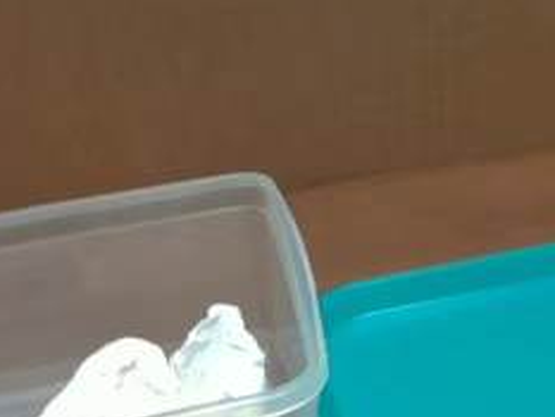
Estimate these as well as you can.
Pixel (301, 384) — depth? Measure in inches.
About 9.1in
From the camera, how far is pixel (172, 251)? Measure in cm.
About 39.4cm
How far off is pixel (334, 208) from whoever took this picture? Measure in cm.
About 59.0cm
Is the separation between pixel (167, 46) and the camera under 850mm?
Yep
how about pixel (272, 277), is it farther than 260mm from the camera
Yep
